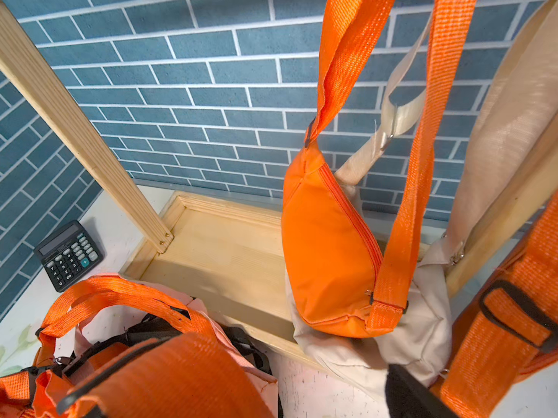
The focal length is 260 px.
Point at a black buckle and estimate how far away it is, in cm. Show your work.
Position in the image: (513, 291)
Endpoints: (508, 332), (534, 303)
Apparent span = sqrt((534 - 508)^2 + (332 - 303)^2) = 39 px
Actual span: about 1.9 cm
Distance from the camera = focal length * actual span / apparent span = 260 * 1.9 / 39 = 12.7 cm
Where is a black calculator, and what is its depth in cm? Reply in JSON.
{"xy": [67, 253], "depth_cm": 62.8}
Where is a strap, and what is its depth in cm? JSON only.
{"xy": [452, 9], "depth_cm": 11.6}
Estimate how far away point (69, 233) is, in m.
0.653
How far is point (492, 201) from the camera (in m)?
0.192
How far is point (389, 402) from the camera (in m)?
0.101
